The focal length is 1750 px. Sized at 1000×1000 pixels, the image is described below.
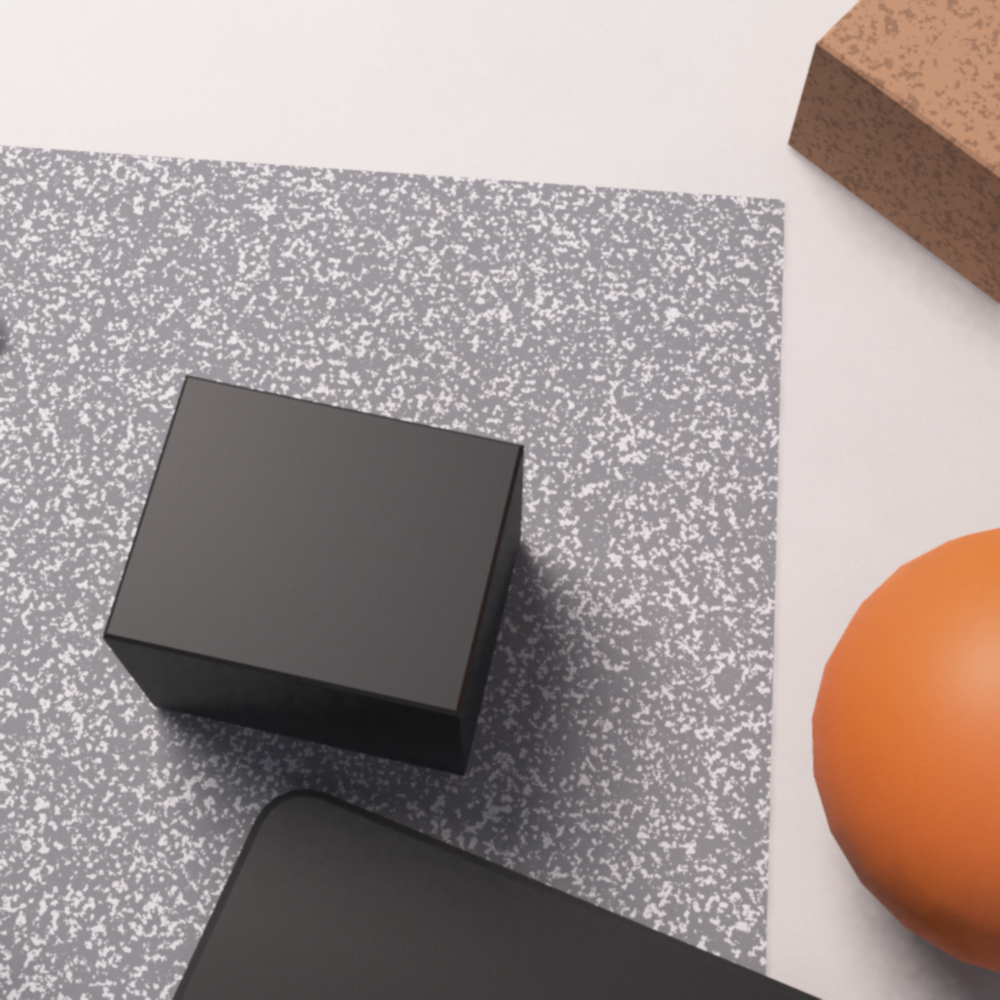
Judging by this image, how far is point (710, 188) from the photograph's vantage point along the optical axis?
40.8cm

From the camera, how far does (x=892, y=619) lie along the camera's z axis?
309mm

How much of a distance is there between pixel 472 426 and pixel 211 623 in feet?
0.304

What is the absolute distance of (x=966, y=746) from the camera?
289 mm

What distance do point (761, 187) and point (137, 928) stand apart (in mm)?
215

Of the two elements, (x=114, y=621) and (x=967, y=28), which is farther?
(x=967, y=28)

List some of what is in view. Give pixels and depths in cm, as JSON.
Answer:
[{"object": "box", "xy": [321, 573], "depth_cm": 31.9}]

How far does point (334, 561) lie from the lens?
0.319 m

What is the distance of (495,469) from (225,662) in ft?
0.200

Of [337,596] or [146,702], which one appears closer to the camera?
[337,596]

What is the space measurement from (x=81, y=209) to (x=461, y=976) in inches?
7.68

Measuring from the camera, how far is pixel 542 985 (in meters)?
0.336

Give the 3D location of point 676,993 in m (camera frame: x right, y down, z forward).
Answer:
(0.034, 0.094, 0.335)

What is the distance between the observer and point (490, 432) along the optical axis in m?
0.386

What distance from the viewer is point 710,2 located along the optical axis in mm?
427

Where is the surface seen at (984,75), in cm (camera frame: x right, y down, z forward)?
(10.3, -9.0, 37.0)

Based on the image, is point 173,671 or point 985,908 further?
point 173,671

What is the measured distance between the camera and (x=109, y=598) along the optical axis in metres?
0.372
